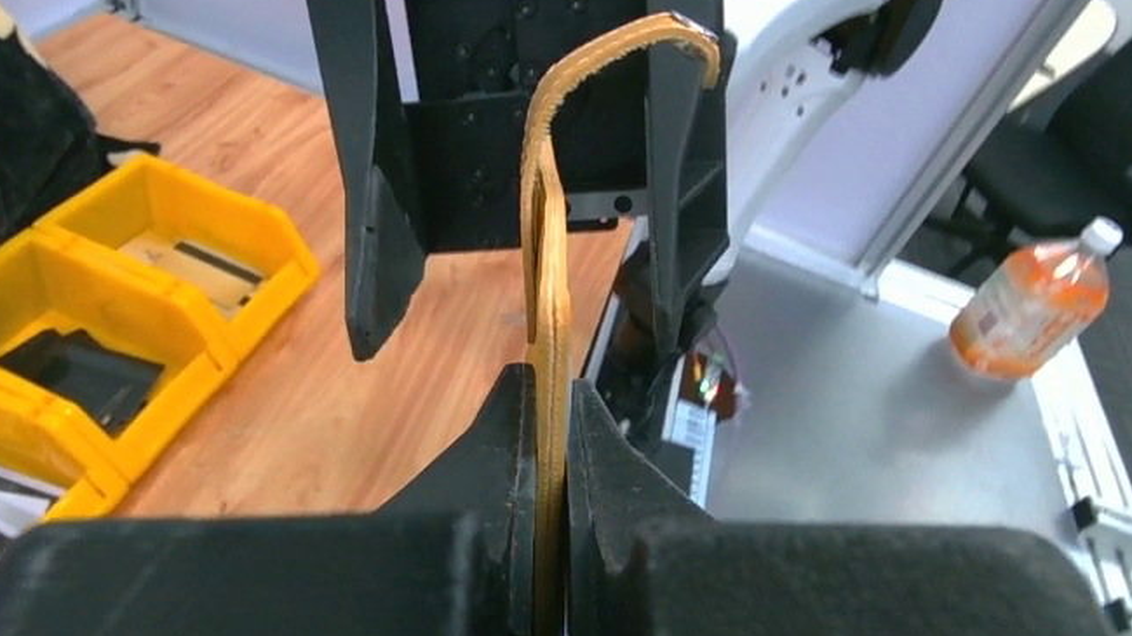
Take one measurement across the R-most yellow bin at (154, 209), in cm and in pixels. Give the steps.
Physical size ≈ 18.5 cm
Opposite edges: (99, 181), (291, 304)
Size in pixels = √((291 - 99)² + (304 - 181)²) = 228 px
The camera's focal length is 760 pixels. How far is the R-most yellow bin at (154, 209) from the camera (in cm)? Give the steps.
Depth = focal length · physical size / size in pixels = 760 · 18.5 / 228 = 61.7 cm
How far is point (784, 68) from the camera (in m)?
0.53
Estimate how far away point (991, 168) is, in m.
2.17
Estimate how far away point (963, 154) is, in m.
0.82
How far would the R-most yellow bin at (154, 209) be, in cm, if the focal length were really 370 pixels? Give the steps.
Depth = focal length · physical size / size in pixels = 370 · 18.5 / 228 = 30.0 cm
